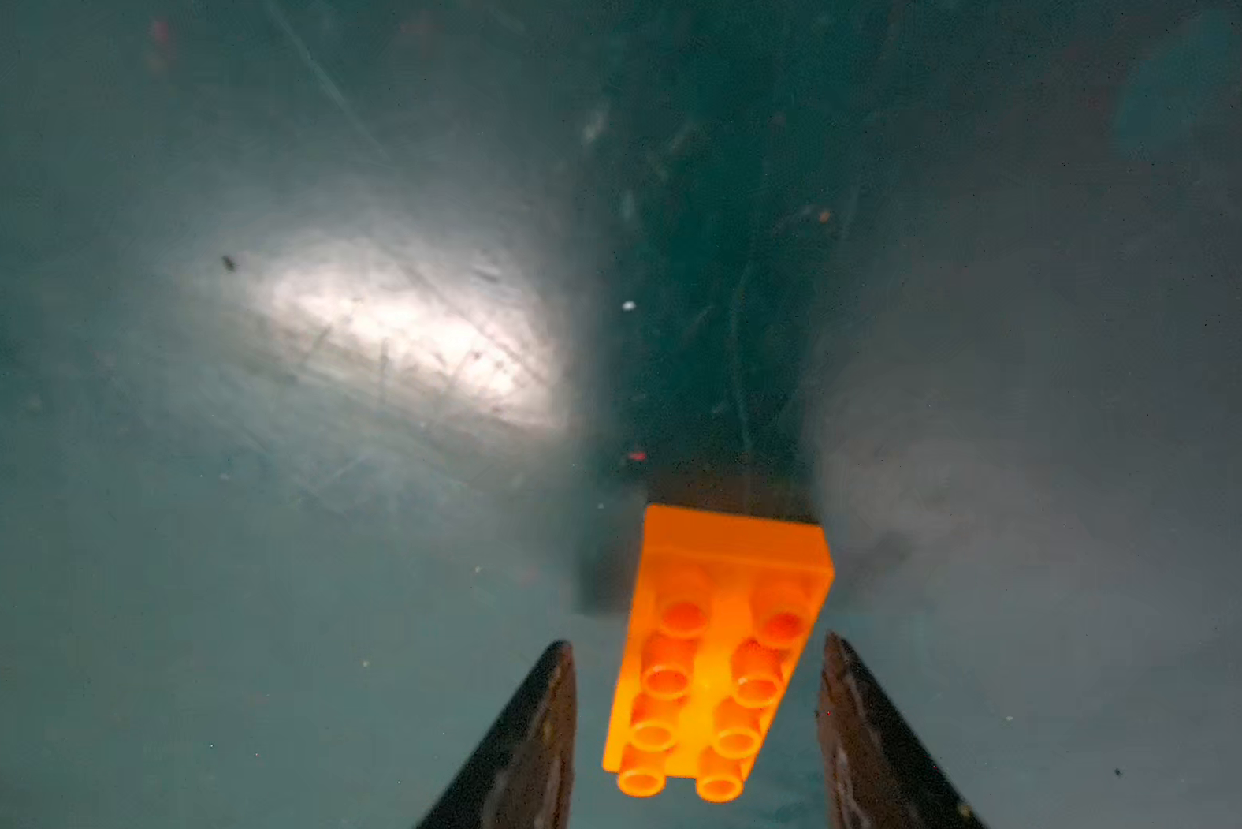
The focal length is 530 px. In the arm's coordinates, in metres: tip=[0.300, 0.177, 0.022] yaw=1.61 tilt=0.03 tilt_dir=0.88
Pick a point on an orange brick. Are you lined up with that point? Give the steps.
Orange brick: pixel (734, 556)
Going straight down, the gripper lands at: (678, 679)
Error right in the image ≈ 0.008 m
Error up in the image ≈ 0.029 m
Image right, in the arm's axes = (cos(yaw), sin(yaw)) = (cos(1.61), sin(1.61)) = (-0.039, 0.999)
Image up, in the arm's axes = (-sin(yaw), cos(yaw)) = (-0.999, -0.039)
Move = error right × image right + error up × image up = 0.008 × (-0.039, 0.999) + 0.029 × (-0.999, -0.039) = (-0.029, 0.007) m
Goal = tip + move = (0.300, 0.177) + (-0.029, 0.007) = (0.271, 0.184) m
Length of the move = √((-0.029)² + 0.007²) = 0.030 m
Lined up (within 0.02 m)? 0.030 ≥ 0.02, so no
